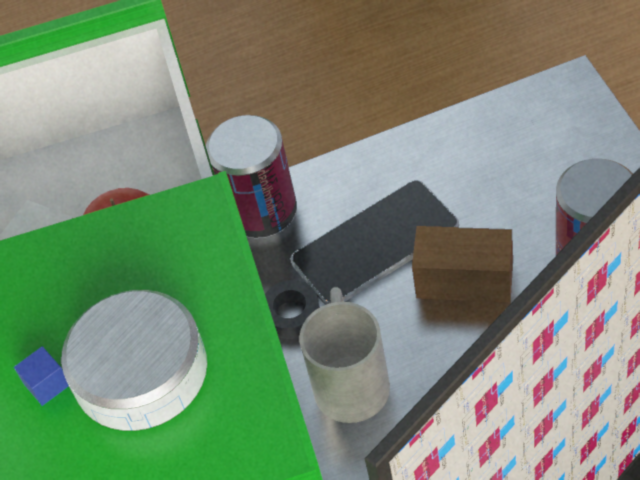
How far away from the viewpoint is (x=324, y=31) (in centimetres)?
249.9

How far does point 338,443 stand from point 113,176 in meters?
0.320

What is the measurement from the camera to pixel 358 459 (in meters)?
1.236

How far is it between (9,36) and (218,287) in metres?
0.312

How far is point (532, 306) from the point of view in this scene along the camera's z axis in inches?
29.37

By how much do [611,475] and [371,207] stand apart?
43.2 centimetres

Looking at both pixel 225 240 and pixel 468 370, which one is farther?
pixel 225 240

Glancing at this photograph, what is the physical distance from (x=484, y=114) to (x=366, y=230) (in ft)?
0.631

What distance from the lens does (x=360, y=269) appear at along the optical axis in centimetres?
134.7

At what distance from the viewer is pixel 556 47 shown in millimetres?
2402

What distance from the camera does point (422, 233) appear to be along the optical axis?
4.296 feet

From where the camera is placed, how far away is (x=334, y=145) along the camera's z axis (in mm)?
2338

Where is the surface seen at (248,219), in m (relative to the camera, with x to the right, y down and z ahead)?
(-0.070, -0.020, 1.367)

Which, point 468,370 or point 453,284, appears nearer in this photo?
point 468,370

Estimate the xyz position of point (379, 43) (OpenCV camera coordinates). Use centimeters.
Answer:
(10.5, -34.8, 246.3)

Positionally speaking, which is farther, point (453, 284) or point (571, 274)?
point (453, 284)

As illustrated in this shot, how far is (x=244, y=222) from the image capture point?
137.3 centimetres
